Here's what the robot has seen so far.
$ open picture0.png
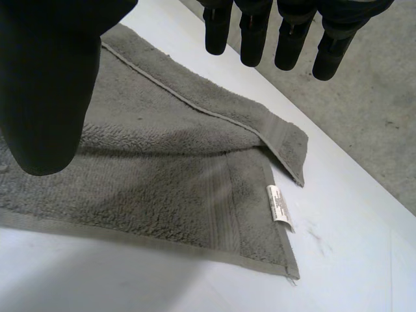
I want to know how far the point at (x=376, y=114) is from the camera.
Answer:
Somewhere near 559 mm.
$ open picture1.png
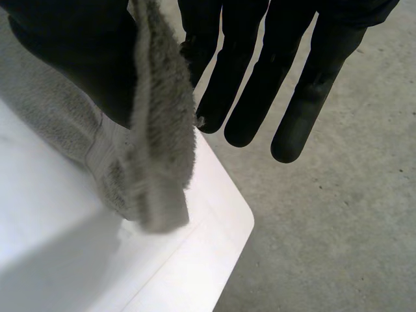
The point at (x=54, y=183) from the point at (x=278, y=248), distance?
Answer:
652 mm
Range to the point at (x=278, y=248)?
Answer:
The point at (x=278, y=248) sits about 775 mm away.
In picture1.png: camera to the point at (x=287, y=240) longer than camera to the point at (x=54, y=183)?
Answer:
yes
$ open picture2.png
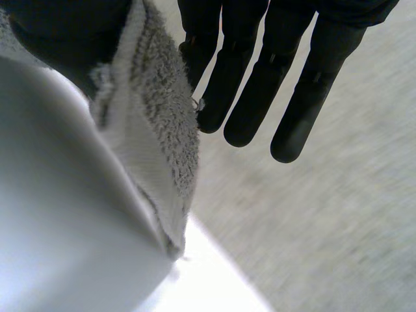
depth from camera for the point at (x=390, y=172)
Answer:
The point at (x=390, y=172) sits about 463 mm away.
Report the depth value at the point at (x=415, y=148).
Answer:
Roughly 451 mm from the viewpoint.
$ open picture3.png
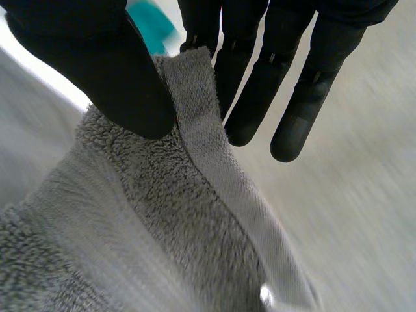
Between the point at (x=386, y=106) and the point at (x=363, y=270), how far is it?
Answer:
Somewhere around 380 mm.
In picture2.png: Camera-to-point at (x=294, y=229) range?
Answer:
It's 512 mm away.
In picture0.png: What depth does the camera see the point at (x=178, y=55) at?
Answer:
Roughly 449 mm from the viewpoint.
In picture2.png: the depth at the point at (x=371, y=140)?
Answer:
That's 470 mm.
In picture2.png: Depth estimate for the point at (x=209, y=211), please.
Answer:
It's roughly 559 mm from the lens.
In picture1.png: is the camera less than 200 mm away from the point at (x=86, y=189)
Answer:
no
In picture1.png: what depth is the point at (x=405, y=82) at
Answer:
The camera is 544 mm from the point at (x=405, y=82).
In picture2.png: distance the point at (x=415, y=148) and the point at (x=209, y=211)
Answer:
About 404 mm.
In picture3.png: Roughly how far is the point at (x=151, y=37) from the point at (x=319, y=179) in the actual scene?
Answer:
Straight line: 507 mm.
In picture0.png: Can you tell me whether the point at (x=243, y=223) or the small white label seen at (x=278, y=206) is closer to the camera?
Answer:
The point at (x=243, y=223) is in front.
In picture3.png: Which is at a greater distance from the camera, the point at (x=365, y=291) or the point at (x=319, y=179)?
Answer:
It would be the point at (x=319, y=179).
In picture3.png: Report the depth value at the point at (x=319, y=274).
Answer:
Around 543 mm.
